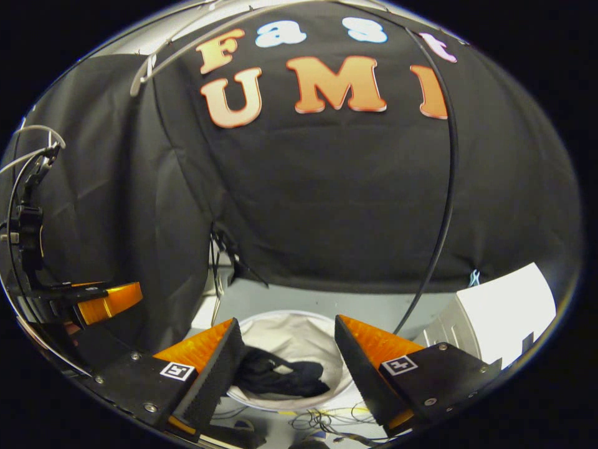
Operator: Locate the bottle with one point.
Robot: not visible
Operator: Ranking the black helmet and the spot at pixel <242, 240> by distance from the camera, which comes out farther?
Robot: not in frame
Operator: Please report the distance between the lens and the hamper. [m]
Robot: 0.621
